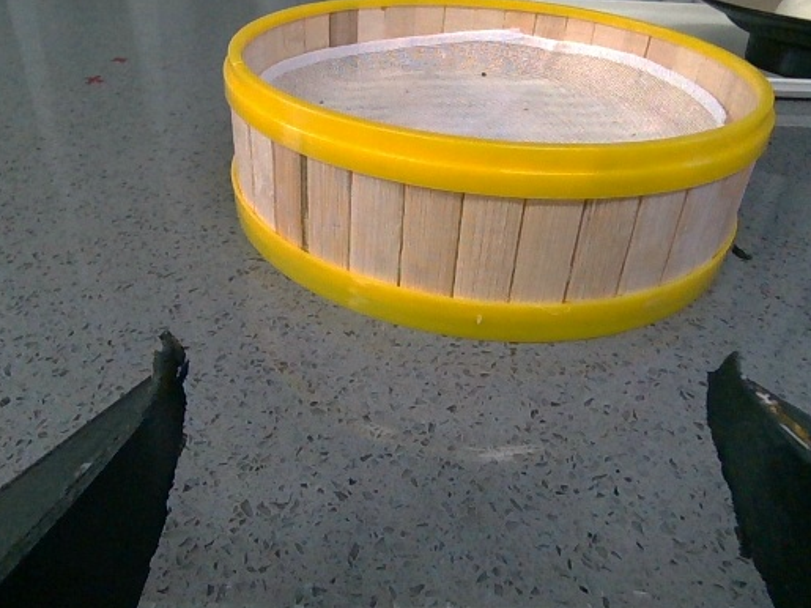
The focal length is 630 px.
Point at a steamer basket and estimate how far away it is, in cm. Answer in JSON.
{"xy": [449, 233], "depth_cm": 18.6}
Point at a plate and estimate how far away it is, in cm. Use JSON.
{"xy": [796, 48], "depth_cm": 44.5}
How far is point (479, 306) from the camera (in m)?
0.196
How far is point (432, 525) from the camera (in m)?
0.146
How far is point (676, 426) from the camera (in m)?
0.176
